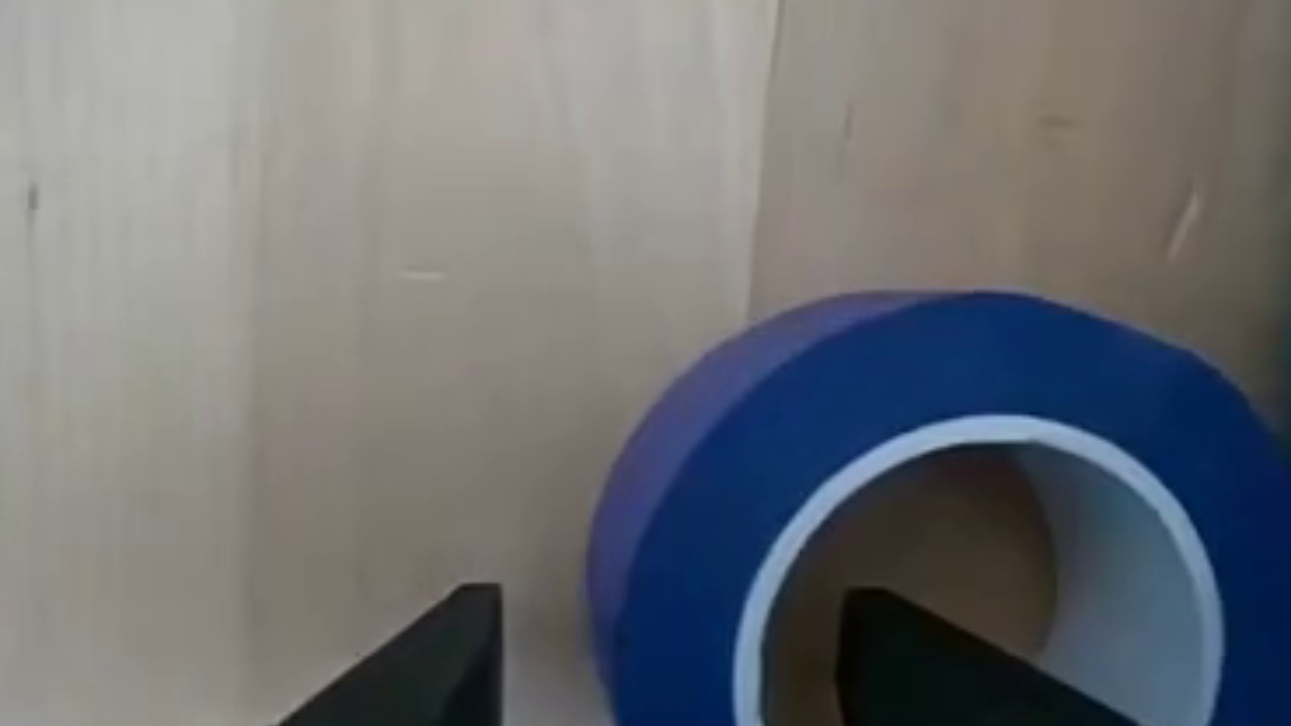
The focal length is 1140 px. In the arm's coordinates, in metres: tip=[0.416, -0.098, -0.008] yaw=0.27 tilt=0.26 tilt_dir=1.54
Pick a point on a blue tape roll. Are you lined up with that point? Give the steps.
Blue tape roll: pixel (968, 361)
Spot straight below the gripper: (691, 634)
Gap right in the picture ≈ 0.019 m
Gap up in the picture ≈ 0.027 m
Picture right, in the arm's axes = (cos(yaw), sin(yaw)) = (cos(0.27), sin(0.27)) = (0.964, 0.267)
Picture up, in the arm's axes = (-sin(yaw), cos(yaw)) = (-0.267, 0.964)
Move = gap right · picture right + gap up · picture up = 0.019 · (0.964, 0.267) + 0.027 · (-0.267, 0.964) = (0.011, 0.031) m
Target = tip + move = (0.416, -0.098) + (0.011, 0.031) = (0.427, -0.067) m
Distance to move = √(0.011² + 0.031²) = 0.033 m
Lined up (within 0.02 m)? 0.033 ≥ 0.02, so no
